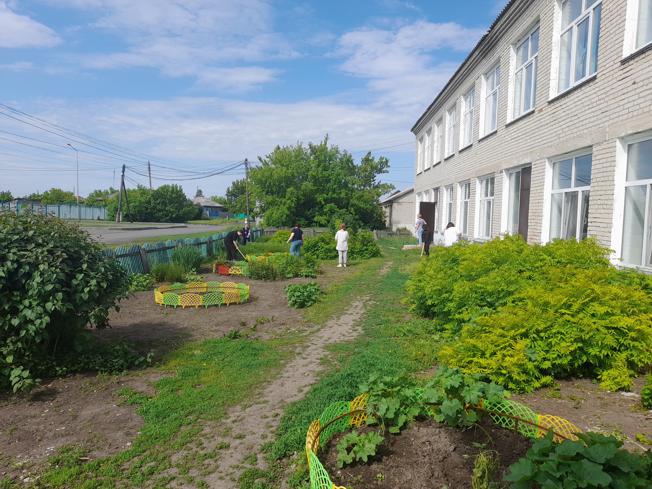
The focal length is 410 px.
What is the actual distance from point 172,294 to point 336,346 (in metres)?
4.20

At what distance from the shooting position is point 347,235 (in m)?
15.8

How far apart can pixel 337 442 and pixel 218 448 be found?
108 cm

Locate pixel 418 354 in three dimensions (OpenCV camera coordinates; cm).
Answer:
(122, 146, 544)

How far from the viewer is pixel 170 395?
441 centimetres

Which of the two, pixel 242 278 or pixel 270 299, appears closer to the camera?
pixel 270 299

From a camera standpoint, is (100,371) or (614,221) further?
(614,221)

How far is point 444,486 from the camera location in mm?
2326

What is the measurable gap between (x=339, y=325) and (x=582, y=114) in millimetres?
6034

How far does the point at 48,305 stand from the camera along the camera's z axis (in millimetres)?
4316

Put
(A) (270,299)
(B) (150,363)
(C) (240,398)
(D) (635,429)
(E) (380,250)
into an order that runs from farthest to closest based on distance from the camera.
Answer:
(E) (380,250) > (A) (270,299) > (B) (150,363) > (C) (240,398) > (D) (635,429)

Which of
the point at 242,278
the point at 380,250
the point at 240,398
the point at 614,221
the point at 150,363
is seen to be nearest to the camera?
the point at 240,398

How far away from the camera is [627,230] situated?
21.6 feet

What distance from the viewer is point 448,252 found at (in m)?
7.71

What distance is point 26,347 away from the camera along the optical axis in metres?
4.45

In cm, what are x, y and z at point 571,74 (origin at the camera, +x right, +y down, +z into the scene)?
(502, -349, 845)

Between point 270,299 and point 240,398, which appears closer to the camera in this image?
point 240,398

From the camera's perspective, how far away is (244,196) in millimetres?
48531

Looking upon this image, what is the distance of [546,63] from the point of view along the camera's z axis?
360 inches

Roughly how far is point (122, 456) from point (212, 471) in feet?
2.58

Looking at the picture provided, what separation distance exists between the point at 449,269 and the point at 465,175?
9035 mm

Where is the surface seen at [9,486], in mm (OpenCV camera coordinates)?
(-2178, 1669, 2842)

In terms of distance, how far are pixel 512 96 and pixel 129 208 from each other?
53594mm
